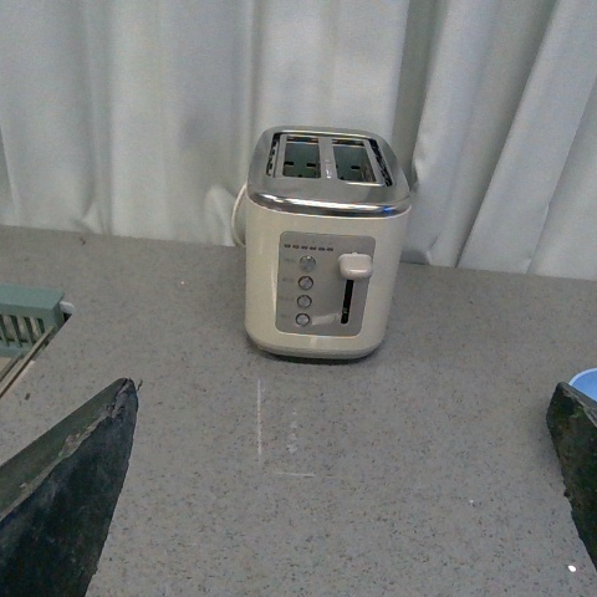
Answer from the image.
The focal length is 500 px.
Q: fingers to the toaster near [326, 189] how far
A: 35.4 centimeters.
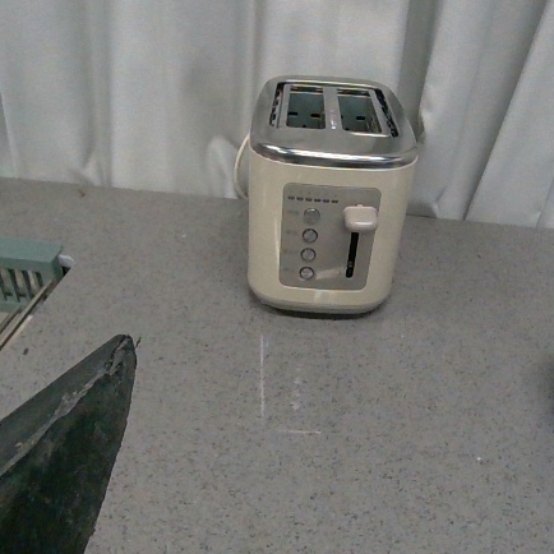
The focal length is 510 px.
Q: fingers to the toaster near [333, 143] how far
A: 35.2 centimeters.
